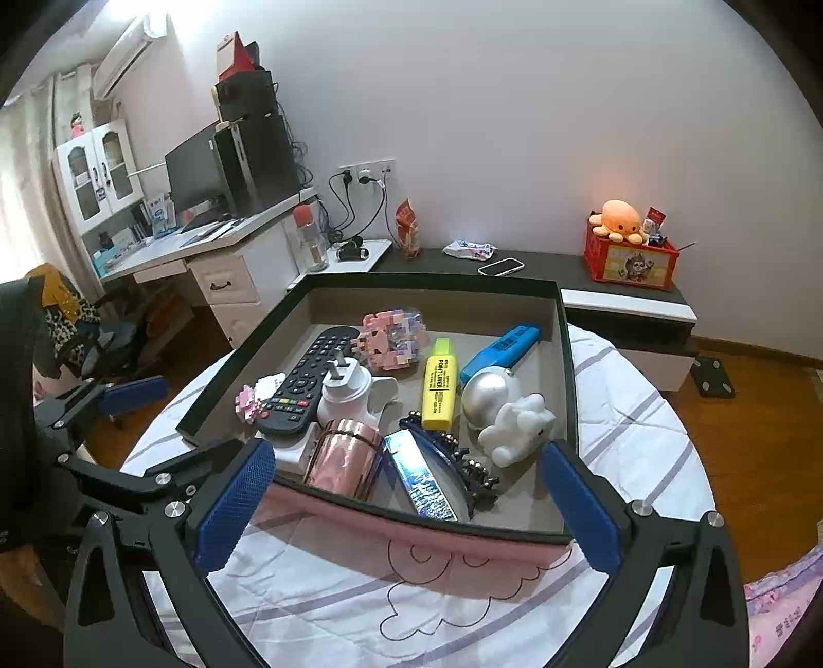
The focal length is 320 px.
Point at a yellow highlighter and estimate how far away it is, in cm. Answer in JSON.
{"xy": [441, 365], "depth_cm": 26.3}
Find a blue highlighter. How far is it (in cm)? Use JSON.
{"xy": [504, 353], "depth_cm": 26.6}
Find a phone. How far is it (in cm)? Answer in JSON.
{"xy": [510, 265], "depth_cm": 106.1}
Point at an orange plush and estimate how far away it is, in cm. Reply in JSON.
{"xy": [618, 221], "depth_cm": 78.1}
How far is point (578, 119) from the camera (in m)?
0.747
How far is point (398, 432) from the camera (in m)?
0.221
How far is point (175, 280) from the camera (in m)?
1.895
